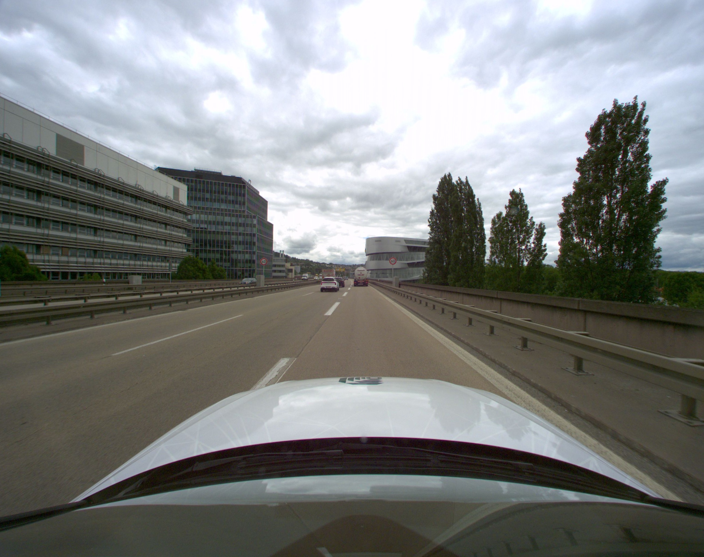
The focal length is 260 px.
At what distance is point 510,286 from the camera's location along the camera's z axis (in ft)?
85.6

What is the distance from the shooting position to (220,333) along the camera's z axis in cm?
751

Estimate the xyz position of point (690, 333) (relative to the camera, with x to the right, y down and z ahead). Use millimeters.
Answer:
(4355, 723, 3439)

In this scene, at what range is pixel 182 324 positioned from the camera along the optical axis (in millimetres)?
9056

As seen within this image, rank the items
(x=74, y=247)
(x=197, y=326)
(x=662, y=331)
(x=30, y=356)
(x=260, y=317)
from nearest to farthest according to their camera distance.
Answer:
(x=662, y=331), (x=30, y=356), (x=197, y=326), (x=260, y=317), (x=74, y=247)

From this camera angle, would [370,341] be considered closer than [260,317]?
Yes

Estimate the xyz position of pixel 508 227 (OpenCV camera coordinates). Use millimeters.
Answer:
(15831, -5085, 27507)

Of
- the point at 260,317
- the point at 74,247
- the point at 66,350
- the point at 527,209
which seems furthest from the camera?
the point at 74,247

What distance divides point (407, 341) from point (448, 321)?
2.90m

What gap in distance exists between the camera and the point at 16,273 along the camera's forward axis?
25871mm

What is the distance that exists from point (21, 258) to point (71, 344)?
33.3m

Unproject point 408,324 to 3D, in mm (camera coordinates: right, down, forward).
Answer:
(1703, 1544, 8648)

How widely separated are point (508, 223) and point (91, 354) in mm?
30675

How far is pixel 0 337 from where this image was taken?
6.82 m

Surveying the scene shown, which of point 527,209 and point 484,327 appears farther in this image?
point 527,209

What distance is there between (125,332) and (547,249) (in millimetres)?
30520

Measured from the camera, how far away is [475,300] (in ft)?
32.4

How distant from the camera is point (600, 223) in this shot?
17444 millimetres

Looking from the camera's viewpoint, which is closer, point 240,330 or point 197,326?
point 240,330

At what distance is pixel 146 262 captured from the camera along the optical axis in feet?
205

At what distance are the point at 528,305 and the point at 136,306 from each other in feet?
52.3

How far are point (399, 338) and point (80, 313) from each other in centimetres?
1198

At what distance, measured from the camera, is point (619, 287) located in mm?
14741
